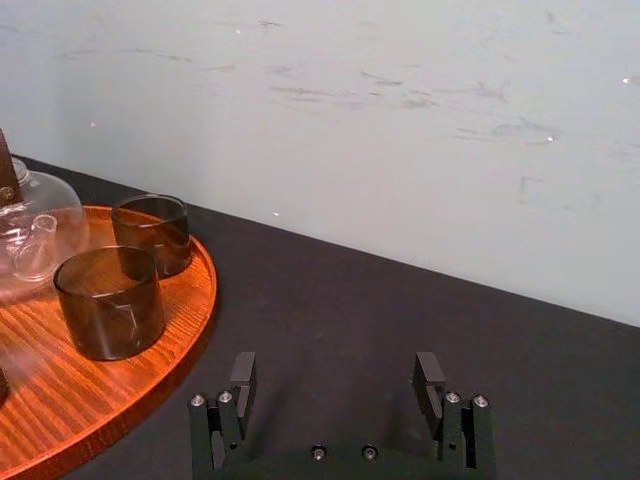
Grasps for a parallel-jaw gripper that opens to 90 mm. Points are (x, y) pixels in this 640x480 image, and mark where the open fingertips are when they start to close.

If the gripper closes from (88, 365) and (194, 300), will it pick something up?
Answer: No

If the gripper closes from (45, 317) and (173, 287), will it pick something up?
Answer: Yes

